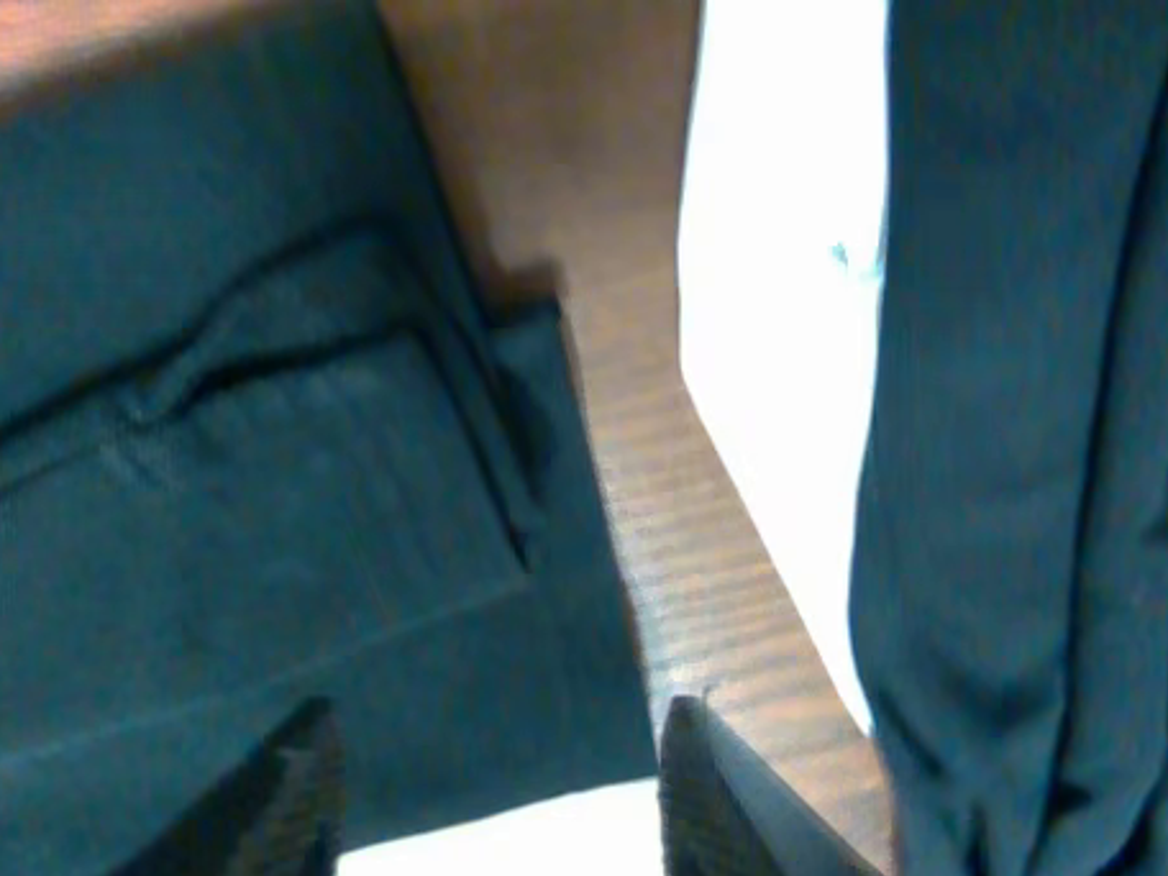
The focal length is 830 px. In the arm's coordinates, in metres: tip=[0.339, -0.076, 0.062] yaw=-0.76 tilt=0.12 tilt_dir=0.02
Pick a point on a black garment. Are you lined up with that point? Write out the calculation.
Black garment: at (1092, 564)
Going straight down, the gripper lands at: (470, 512)
Gap right in the image ≈ 0.120 m
Gap up in the image ≈ -0.007 m
Image right, in the arm's axes = (cos(yaw), sin(yaw)) = (cos(-0.76), sin(-0.76)) = (0.725, -0.689)
Image up, in the arm's axes = (-sin(yaw), cos(yaw)) = (0.689, 0.725)
Move = gap right * image right + gap up * image up = 0.120 * (0.725, -0.689) + (-0.007) * (0.689, 0.725) = (0.082, -0.088) m
Goal = tip + move = (0.339, -0.076) + (0.082, -0.088) = (0.421, -0.164) m
Distance to move = sqrt(0.082^2 + (-0.088)^2) = 0.120 m
Lined up (within 0.02 m)? 0.120 >= 0.02, so no
